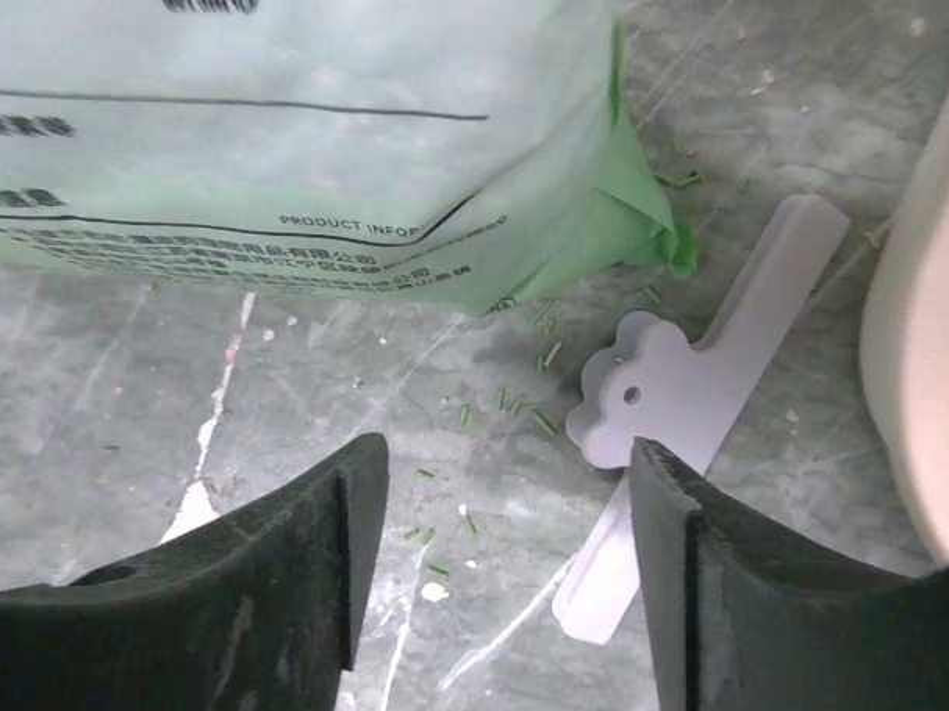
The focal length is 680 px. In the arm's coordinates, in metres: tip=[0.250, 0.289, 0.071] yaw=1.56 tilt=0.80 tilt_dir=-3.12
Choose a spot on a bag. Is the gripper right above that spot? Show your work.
Bag: at (369, 149)
Going straight down, the gripper lands at: (525, 418)
Gap right in the image ≈ -0.012 m
Gap up in the image ≈ 0.051 m
Image right, in the arm's axes = (cos(yaw), sin(yaw)) = (cos(1.56), sin(1.56)) = (0.011, 1.000)
Image up, in the arm's axes = (-sin(yaw), cos(yaw)) = (-1.000, 0.011)
Move = gap right × image right + gap up × image up = -0.012 × (0.011, 1.000) + 0.051 × (-1.000, 0.011) = (-0.051, -0.011) m
New position = tip + move = (0.250, 0.289) + (-0.051, -0.011) = (0.199, 0.278) m
Distance to move = √((-0.051)² + (-0.011)²) = 0.052 m
Lined up (within 0.02 m)? 0.052 ≥ 0.02, so no
